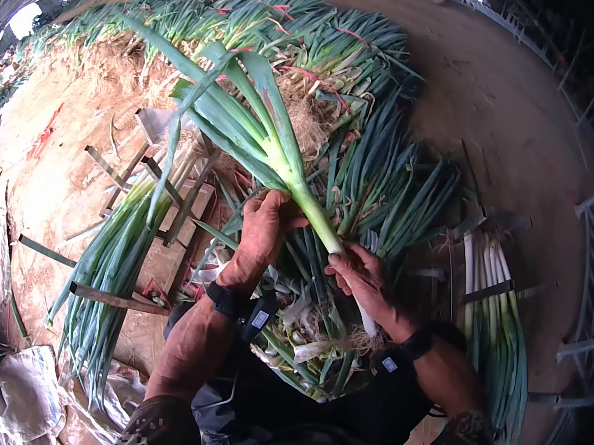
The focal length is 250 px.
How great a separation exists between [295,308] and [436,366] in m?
0.470

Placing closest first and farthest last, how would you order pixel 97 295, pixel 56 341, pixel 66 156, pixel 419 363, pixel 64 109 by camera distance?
pixel 419 363
pixel 97 295
pixel 56 341
pixel 66 156
pixel 64 109

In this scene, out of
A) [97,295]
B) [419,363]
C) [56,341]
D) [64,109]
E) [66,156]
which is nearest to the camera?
[419,363]

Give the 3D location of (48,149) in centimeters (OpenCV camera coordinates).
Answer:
(-179.5, -54.9, 110.8)

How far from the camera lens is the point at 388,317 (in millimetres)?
338

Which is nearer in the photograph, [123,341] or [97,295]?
[97,295]

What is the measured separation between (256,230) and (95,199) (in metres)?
1.145

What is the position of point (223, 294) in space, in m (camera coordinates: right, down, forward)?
(-0.095, 0.096, 0.313)

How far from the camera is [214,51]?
291 mm

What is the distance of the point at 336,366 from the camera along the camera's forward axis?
0.672 metres

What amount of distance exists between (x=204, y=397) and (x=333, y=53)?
1.198m

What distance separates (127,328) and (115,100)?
1481mm

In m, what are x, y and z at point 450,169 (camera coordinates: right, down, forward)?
(0.753, -0.245, 1.038)

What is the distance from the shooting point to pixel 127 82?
1208 mm

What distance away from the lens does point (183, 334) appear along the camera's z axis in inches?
11.57

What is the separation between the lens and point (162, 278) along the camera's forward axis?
2.706ft

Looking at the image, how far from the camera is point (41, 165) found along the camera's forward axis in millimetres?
1035

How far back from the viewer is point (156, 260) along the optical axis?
0.864 meters

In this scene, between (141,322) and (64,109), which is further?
(64,109)

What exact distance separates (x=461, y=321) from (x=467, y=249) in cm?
22.5

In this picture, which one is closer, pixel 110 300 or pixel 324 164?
pixel 110 300

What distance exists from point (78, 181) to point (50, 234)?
350 mm

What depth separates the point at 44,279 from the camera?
754mm
